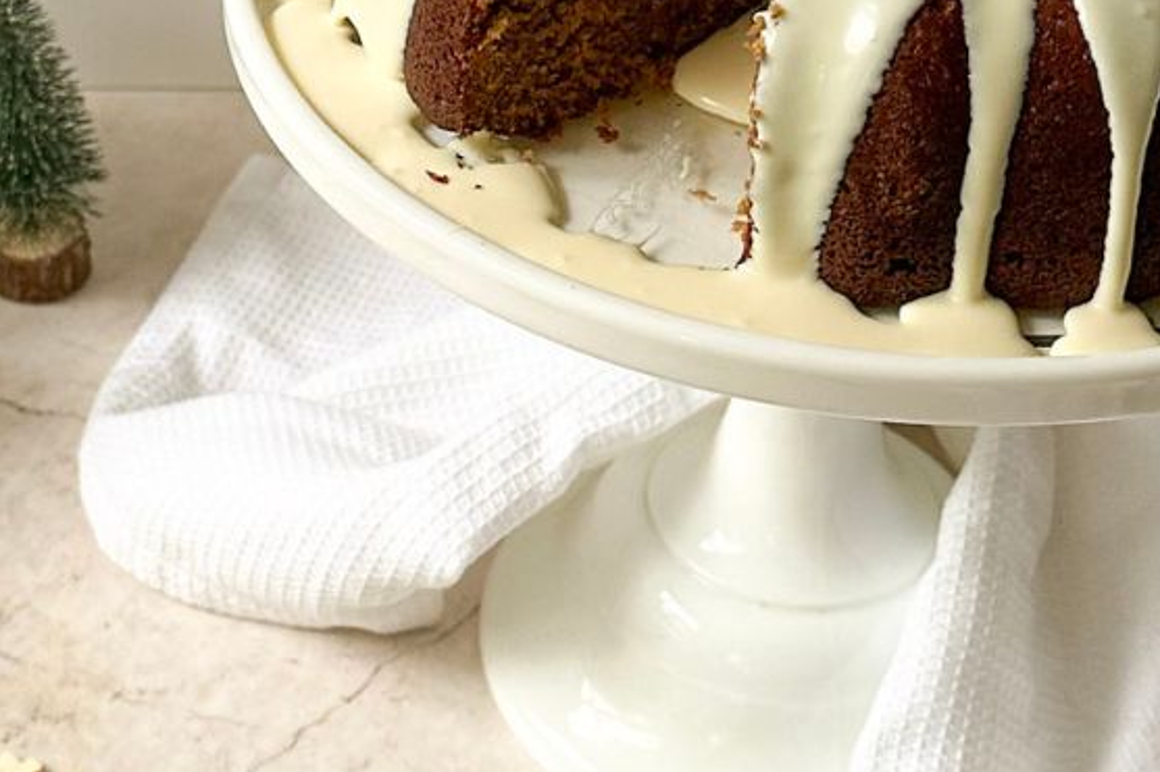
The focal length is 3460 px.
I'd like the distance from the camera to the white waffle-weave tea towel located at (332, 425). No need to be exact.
0.86 meters

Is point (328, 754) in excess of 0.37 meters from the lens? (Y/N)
Y

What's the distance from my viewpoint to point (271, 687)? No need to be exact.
0.82 meters

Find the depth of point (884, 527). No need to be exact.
0.82 meters

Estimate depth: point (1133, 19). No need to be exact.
0.66 meters

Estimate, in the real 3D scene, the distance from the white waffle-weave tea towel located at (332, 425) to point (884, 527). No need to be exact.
0.14 meters

